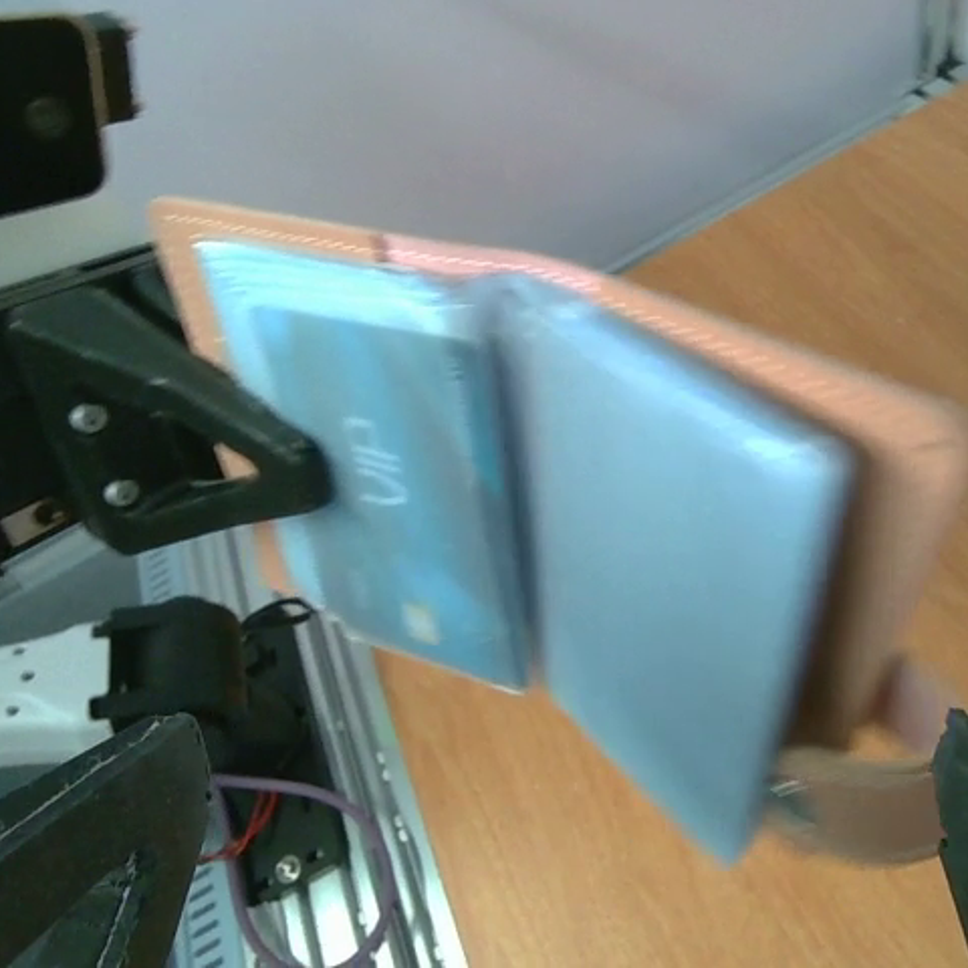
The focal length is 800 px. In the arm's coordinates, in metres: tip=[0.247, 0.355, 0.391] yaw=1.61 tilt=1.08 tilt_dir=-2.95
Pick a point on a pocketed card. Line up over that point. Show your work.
Pocketed card: at (364, 353)
Where the gripper would land: (773, 965)
Error right in the picture ≈ -0.037 m
Error up in the picture ≈ 0.073 m
Picture right, in the arm's axes = (cos(yaw), sin(yaw)) = (cos(1.61), sin(1.61)) = (-0.039, 0.999)
Picture up, in the arm's axes = (-sin(yaw), cos(yaw)) = (-0.999, -0.039)
Move = error right × picture right + error up × picture up = -0.037 × (-0.039, 0.999) + 0.073 × (-0.999, -0.039) = (-0.071, -0.040) m
New position = tip + move = (0.247, 0.355) + (-0.071, -0.040) = (0.176, 0.315) m
Distance to move = √((-0.071)² + (-0.040)²) = 0.081 m
Lined up before the move (within 0.02 m)? 0.081 ≥ 0.02, so no
